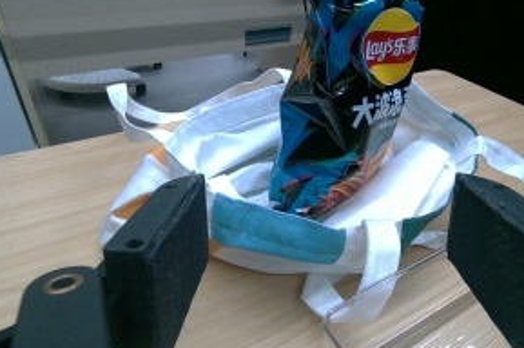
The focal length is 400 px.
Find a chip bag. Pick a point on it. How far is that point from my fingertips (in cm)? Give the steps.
Where the fingertips would meet: at (322, 204), depth ≈ 11.4 cm
Chip bag: at (343, 100), depth ≈ 27.8 cm
Ahead = object depth − fingertip depth = 27.8 − 11.4 = 16.4 cm
Right of the fingertips ≈ 2.9 cm
Down from the fingertips ≈ -6.2 cm
Distance = √(ahead² + right² + down²) = √(16.4² + 2.9² + (-6.2)²) = 17.8 cm
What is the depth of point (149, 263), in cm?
6.8
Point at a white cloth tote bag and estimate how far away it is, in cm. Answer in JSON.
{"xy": [216, 138], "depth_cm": 40.5}
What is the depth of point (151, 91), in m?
1.94
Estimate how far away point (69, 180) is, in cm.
41.5
